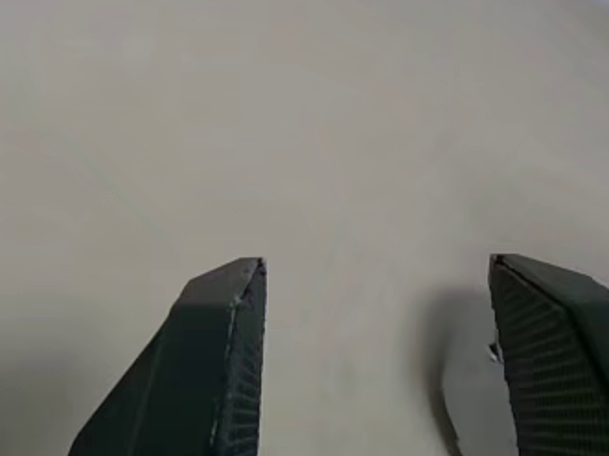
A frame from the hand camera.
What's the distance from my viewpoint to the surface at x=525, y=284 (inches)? 3.6 in.
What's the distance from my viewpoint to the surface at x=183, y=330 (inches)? 3.1 in.
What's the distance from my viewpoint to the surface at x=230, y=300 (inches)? 3.3 in.
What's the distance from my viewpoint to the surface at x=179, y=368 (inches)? 2.9 in.
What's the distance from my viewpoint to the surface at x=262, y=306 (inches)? 4.1 in.
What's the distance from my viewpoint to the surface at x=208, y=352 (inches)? 3.0 in.
